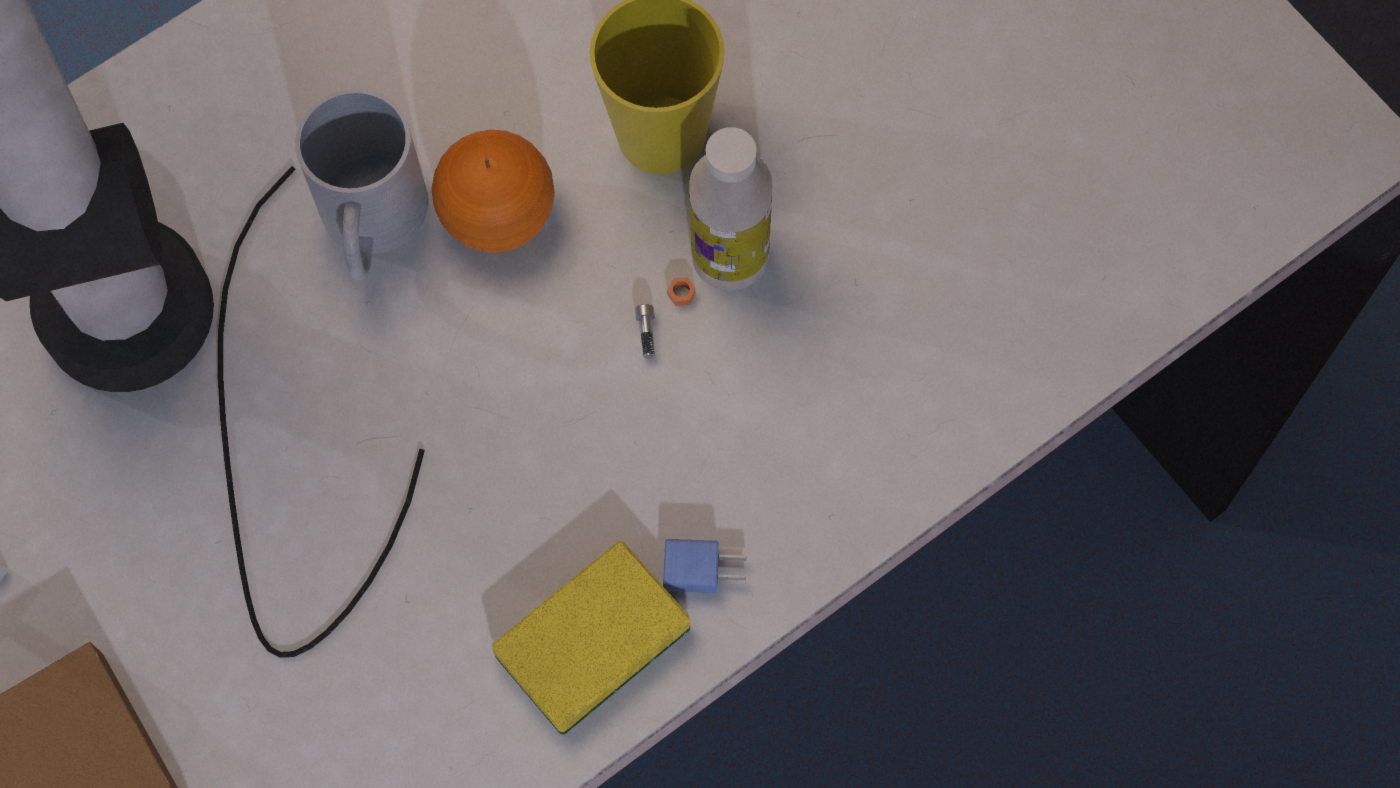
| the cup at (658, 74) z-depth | 5.0 feet. |
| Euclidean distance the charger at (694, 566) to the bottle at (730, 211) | 0.7 feet. |
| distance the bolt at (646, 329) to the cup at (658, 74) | 0.6 feet. |
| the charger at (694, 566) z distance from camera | 4.7 feet. |
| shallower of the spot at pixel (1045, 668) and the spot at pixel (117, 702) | The spot at pixel (117, 702). |
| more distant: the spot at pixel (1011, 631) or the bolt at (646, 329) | The spot at pixel (1011, 631). |
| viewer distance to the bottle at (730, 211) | 4.6 feet. |
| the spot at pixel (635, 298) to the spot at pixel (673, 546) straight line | 0.6 feet. |
